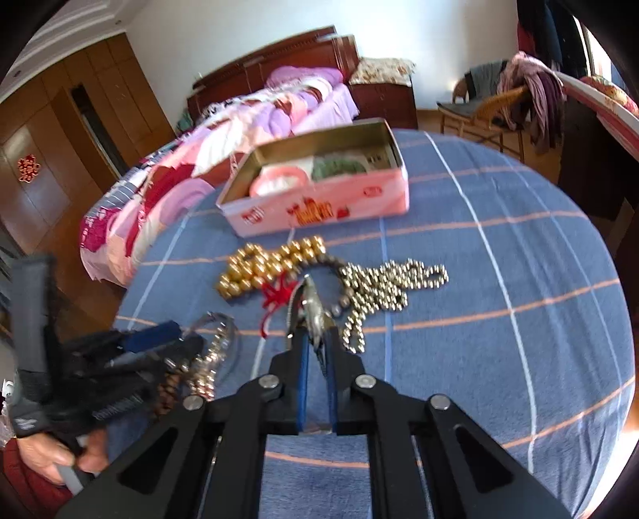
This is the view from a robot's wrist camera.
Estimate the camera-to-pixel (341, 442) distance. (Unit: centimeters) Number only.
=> 11.5
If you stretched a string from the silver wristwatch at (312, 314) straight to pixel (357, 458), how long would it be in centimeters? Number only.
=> 8.7
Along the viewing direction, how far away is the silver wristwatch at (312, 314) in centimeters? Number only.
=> 11.5
